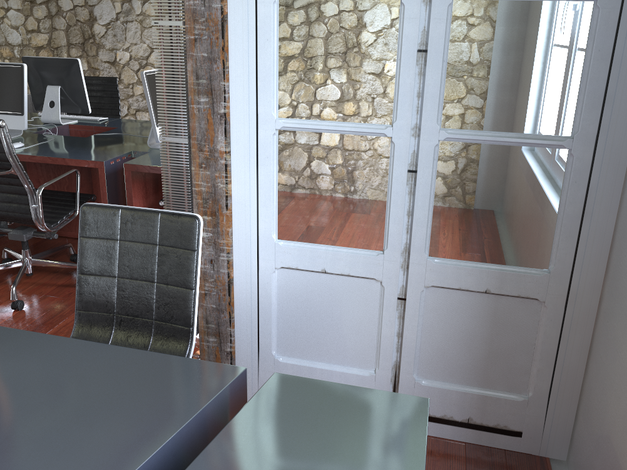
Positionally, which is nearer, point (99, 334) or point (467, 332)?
point (99, 334)

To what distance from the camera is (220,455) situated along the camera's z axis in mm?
1144

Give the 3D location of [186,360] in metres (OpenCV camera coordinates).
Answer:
(-0.33, 0.32, 1.45)

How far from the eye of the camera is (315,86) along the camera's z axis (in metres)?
1.82

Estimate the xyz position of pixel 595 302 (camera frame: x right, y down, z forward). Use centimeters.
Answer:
(93, 22, 184)

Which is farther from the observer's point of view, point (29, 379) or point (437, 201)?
point (437, 201)

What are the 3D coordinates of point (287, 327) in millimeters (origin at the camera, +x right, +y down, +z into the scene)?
(-101, 360, 2177)

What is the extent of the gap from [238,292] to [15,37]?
15.0 ft

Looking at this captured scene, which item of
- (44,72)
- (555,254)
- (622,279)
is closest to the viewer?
(622,279)

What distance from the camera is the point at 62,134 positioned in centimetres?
410

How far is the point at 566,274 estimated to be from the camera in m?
1.83

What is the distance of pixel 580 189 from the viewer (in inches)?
68.0

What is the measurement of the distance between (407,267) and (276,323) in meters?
0.56

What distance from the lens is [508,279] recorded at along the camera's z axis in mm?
1883

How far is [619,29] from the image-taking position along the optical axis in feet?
5.09

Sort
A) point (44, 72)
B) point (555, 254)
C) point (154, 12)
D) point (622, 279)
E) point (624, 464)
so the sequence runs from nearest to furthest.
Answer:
point (624, 464) → point (622, 279) → point (555, 254) → point (44, 72) → point (154, 12)

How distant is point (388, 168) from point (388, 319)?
564mm

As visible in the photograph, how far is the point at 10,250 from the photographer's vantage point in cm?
335

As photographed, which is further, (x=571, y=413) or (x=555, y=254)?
(x=571, y=413)

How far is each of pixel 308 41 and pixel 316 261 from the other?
2.53 feet

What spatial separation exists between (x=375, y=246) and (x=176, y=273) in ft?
2.27

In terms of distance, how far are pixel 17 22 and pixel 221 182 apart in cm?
447

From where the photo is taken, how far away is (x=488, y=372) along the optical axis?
204 cm
